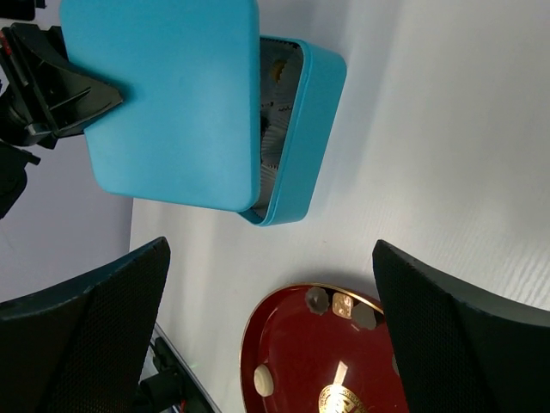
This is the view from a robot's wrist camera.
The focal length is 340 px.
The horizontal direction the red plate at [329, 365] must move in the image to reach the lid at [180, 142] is left.
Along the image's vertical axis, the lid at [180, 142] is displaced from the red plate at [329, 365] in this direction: up.
